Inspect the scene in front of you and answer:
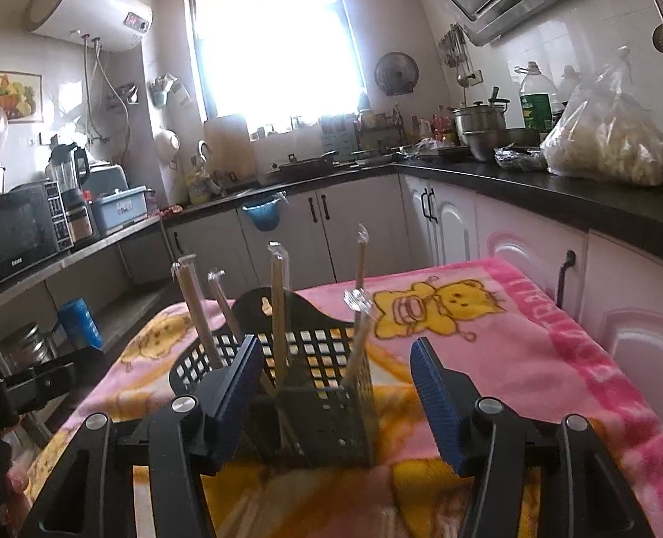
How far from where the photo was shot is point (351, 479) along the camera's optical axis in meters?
0.233

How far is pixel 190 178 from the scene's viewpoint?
192.1 cm

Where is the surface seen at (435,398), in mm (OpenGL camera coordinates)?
(32, -40, -88)

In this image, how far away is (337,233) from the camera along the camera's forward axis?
1.569 metres

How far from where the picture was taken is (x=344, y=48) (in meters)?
1.767

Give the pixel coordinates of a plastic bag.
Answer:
(605,133)

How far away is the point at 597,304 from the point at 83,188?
1.846 metres

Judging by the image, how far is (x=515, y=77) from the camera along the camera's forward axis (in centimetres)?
102.7

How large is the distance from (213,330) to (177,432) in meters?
0.263

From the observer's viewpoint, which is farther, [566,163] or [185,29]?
[185,29]

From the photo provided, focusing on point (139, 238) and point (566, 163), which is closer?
point (566, 163)

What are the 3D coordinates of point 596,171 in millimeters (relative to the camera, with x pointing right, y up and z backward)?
(431, 159, -359)

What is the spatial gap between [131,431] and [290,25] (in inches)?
95.69

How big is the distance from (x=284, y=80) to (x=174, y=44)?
929mm

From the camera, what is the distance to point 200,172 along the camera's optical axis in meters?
1.739

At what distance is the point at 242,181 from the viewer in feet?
6.464

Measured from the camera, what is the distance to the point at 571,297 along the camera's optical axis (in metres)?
0.374

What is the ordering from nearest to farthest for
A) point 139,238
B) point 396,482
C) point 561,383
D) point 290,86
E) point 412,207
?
point 396,482, point 561,383, point 412,207, point 139,238, point 290,86
